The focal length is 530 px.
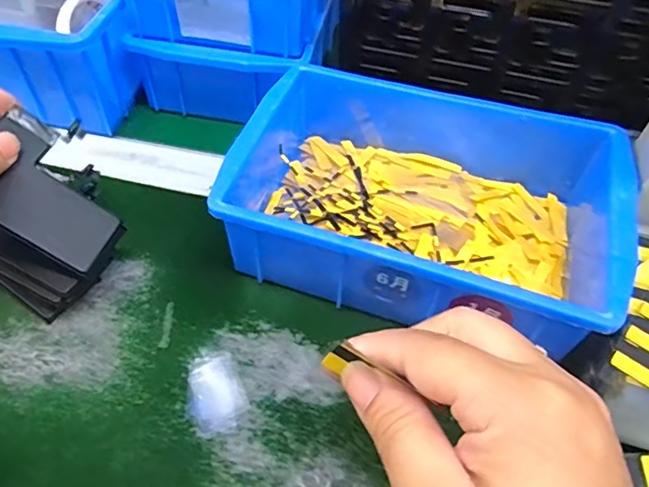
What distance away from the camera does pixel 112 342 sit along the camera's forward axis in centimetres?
27.8

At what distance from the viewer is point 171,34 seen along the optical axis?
1.157 feet

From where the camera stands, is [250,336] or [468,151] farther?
[468,151]

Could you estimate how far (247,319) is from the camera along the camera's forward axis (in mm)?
293

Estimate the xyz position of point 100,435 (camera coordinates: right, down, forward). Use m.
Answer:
(-0.107, 0.091, 0.247)

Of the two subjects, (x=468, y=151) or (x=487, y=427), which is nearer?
(x=487, y=427)

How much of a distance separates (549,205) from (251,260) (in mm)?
186

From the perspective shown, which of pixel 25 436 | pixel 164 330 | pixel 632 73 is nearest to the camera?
pixel 25 436

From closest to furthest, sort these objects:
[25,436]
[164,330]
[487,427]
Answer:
[487,427] → [25,436] → [164,330]

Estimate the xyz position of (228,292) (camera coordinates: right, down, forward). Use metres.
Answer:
(-0.055, 0.028, 0.302)

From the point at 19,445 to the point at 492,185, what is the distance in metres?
0.299

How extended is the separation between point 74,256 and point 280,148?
135 millimetres

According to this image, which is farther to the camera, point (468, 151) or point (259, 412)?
point (468, 151)

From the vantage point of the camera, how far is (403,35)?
1.105 ft

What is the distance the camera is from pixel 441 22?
12.80 inches

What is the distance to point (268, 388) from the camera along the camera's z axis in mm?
269

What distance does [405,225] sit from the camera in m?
0.305

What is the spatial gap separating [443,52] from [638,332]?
0.196 m

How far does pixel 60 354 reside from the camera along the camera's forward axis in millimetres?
272

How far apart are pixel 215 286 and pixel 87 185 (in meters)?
0.105

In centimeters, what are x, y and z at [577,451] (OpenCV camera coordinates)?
(6.2, 5.1, 13.7)

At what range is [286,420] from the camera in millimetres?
259

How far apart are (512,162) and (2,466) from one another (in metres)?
0.325
